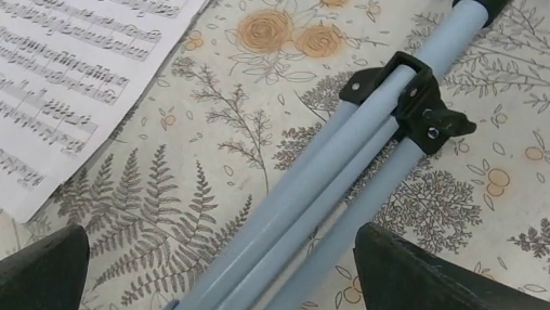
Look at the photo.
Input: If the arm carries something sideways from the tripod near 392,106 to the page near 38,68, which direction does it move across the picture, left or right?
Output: left
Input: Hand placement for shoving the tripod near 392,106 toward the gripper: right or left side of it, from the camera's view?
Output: right
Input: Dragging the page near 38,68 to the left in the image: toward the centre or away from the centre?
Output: away from the centre
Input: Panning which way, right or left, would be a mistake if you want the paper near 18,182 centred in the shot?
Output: right
